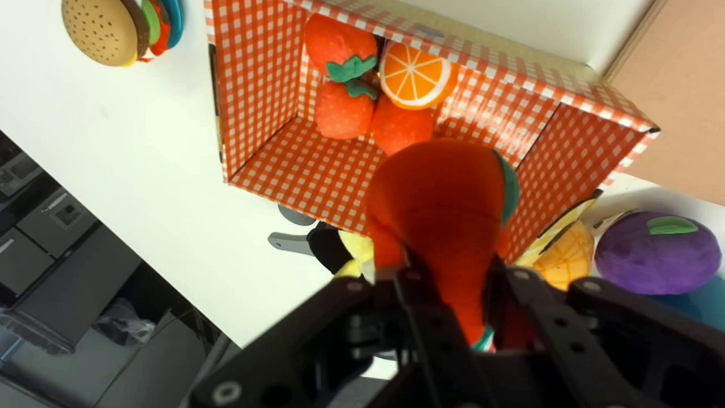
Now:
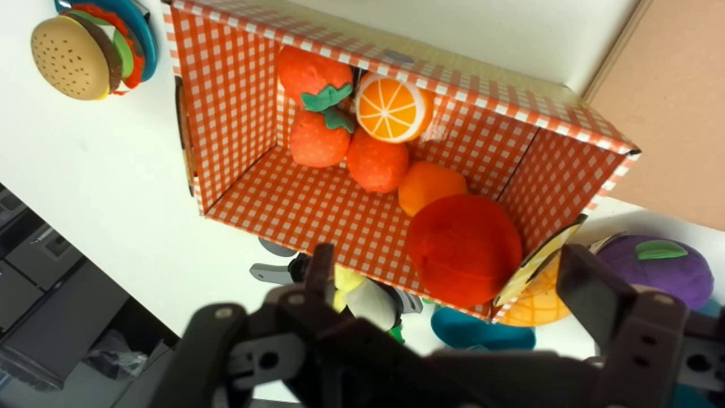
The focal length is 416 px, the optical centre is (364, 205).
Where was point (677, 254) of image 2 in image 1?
[687, 230]
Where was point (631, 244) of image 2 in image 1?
[642, 220]
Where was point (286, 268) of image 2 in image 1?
[305, 238]
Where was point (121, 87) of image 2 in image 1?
[147, 54]
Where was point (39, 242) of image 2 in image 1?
[50, 210]
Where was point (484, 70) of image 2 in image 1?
[510, 47]
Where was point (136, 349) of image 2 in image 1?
[144, 317]
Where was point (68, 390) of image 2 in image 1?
[79, 354]
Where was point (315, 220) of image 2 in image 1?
[334, 190]
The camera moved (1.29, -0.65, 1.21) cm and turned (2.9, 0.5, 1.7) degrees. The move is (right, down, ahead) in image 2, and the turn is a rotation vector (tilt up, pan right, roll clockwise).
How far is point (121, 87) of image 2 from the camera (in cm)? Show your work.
In image 1: (147, 54)
Lens distortion: small
Corrected for the turn = (147, 54) rotated by (-2.9, -0.5, -1.7) degrees = (142, 83)
Parallax in x = 142 - 121 = 21 px
Pixels from centre = 142 - 364 = -222 px
Depth = (focal length × move right - pixels from centre × move ahead) / parallax = (416 × 1.29 - (-222) × 1.21) / 21 = (536.64 - (-268.62)) / 21 = 805.26 / 21 = 38.3 cm
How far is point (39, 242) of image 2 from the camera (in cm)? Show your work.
In image 1: (50, 210)
Lens distortion: small
Corrected for the turn = (50, 210) rotated by (-2.9, -0.5, -1.7) degrees = (44, 241)
Parallax in x = 44 - 39 = 5 px, too small to triangulate
Depth by eye ≈ 217.0 cm
